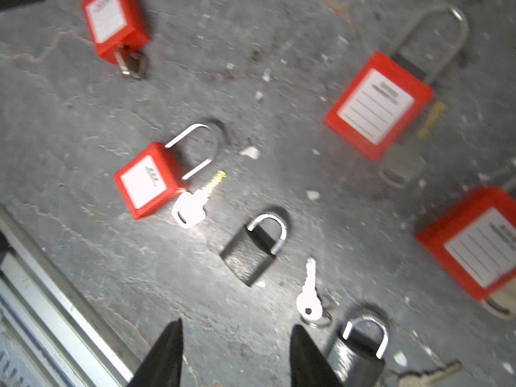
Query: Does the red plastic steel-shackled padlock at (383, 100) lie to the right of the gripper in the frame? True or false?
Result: true
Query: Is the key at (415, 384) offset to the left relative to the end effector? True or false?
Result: false
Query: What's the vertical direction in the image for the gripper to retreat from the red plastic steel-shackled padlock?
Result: down
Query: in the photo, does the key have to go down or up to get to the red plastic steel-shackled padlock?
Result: up
